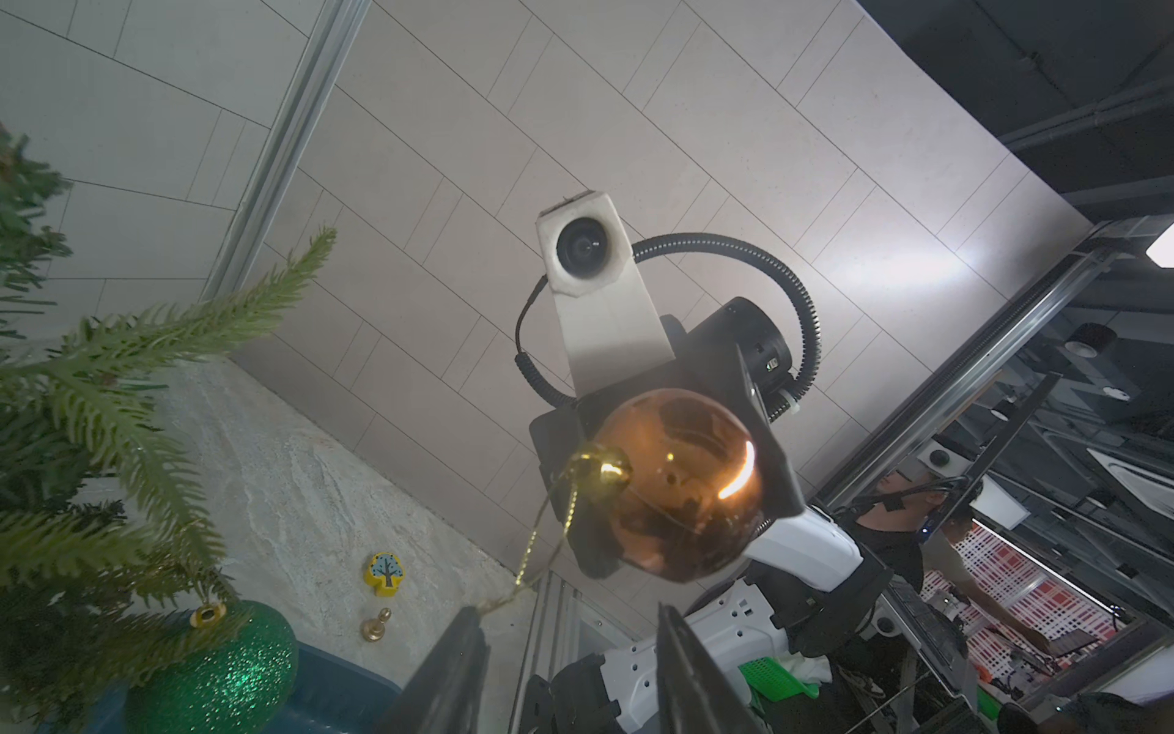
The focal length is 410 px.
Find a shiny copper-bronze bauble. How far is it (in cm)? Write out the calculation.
Position in the image: (686, 511)
Endpoints: (616, 496), (755, 468)
Apparent size = sqrt((755 - 616)^2 + (496 - 468)^2) = 142 px
Real size: about 3.6 cm
Depth = focal length * real size / apparent size = 410 * 3.6 / 142 = 10.4 cm
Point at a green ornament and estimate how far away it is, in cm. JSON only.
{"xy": [230, 686], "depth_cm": 16.2}
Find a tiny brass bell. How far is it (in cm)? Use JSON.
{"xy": [373, 628], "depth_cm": 47.8}
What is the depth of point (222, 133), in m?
0.535
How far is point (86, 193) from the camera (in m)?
0.449
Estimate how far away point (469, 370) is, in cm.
69.6
